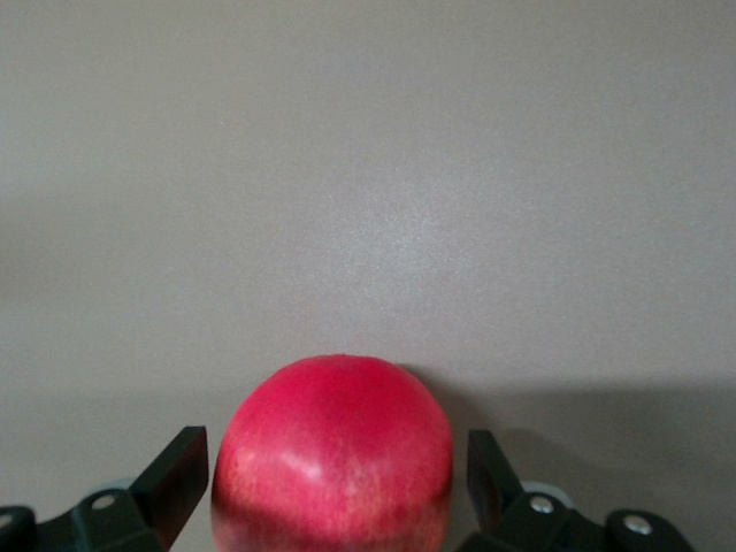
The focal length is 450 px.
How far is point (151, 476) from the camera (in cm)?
11.8
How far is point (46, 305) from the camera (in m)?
0.242
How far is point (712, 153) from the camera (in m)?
0.156
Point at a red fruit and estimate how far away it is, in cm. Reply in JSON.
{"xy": [336, 457], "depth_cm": 11.2}
